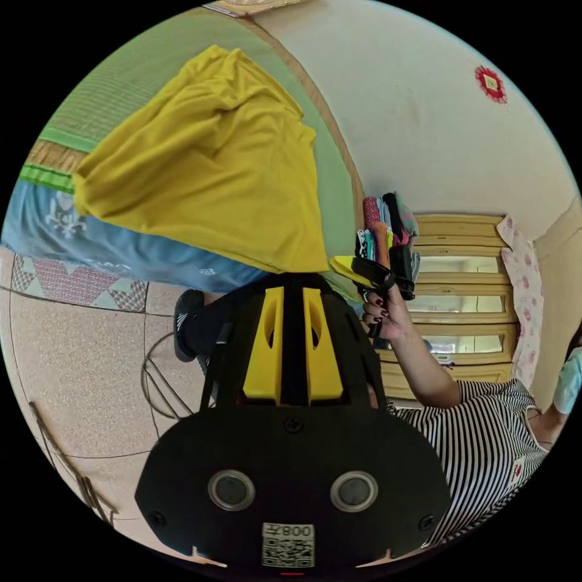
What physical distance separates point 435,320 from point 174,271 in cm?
188.7

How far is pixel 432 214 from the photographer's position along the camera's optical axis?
1.31 m

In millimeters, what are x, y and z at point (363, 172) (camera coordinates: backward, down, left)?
(-1082, -983, -551)

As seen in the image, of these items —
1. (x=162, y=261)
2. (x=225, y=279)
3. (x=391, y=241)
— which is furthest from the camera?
(x=391, y=241)

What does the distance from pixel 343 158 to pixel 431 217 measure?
4.239 feet

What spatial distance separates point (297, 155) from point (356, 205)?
80.5 cm

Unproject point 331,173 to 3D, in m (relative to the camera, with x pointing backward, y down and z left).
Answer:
(-0.538, -0.461, -0.139)

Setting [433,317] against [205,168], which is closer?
[205,168]

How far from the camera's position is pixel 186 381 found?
649 millimetres

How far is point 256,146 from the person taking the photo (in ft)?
0.63

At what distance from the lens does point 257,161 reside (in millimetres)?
198

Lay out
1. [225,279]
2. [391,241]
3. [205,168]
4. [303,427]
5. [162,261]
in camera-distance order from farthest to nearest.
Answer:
[391,241], [225,279], [162,261], [205,168], [303,427]

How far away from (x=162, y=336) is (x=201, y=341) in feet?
1.16

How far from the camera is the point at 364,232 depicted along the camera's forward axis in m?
0.92

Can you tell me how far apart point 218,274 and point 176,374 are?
66.2cm

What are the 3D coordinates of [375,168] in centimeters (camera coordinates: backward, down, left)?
(-101.0, -98.3, -62.8)

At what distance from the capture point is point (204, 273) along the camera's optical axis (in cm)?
25.5

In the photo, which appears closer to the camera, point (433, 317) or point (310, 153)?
point (310, 153)

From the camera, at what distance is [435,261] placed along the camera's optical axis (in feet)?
4.26

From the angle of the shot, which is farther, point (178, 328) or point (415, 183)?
point (415, 183)

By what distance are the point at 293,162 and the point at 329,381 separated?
1.229ft

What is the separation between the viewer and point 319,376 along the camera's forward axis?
6.8 cm

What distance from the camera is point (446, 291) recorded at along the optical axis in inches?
48.38
